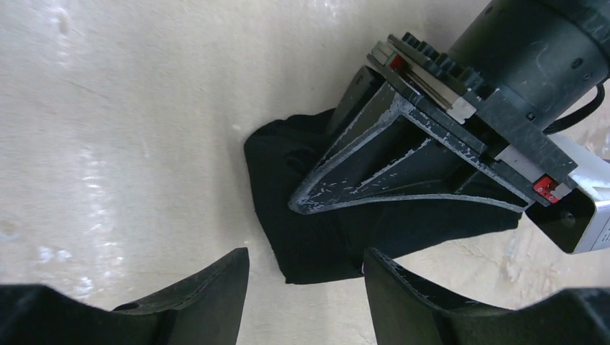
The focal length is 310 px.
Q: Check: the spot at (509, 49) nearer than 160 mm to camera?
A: yes
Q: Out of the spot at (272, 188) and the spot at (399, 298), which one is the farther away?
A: the spot at (272, 188)
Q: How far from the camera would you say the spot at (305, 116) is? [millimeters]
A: 186 mm
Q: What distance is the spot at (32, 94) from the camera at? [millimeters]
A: 145 mm
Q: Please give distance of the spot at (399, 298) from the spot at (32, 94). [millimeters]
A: 182 mm
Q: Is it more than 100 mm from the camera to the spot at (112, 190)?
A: yes
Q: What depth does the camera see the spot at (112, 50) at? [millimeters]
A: 152 mm
